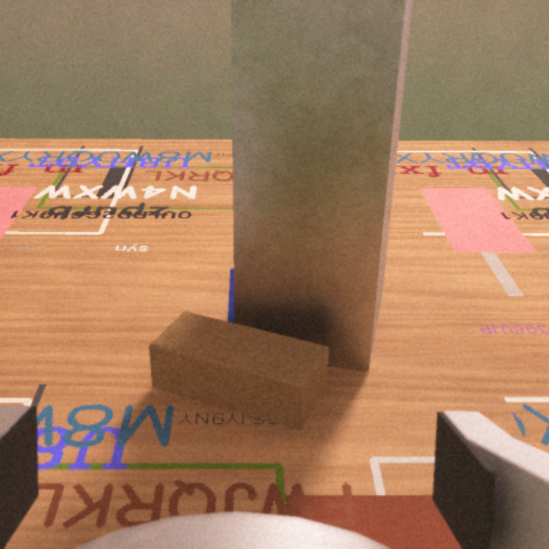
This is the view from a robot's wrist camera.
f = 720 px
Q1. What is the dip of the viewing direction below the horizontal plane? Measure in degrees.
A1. 29

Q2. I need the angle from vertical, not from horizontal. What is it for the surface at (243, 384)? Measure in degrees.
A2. 0

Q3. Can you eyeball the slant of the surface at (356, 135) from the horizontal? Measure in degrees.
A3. 90

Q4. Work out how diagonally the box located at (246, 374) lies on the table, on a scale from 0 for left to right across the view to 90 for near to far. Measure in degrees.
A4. 23

